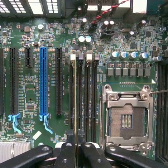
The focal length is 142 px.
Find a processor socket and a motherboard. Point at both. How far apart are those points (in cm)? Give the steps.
Processor socket: at (126, 120), depth ≈ 19.7 cm
Motherboard: at (34, 93), depth ≈ 19.6 cm
Offset in the image plane ≈ 13.4 cm
Depth offset = 19.7 − 19.6 = 0.1 cm
Distance = √(offset in the image plane² + depth offset²) = √(13.4² + 0.1²) = 13.4 cm
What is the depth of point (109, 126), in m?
0.197
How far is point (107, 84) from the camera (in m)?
0.197
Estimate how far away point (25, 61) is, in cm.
18.7
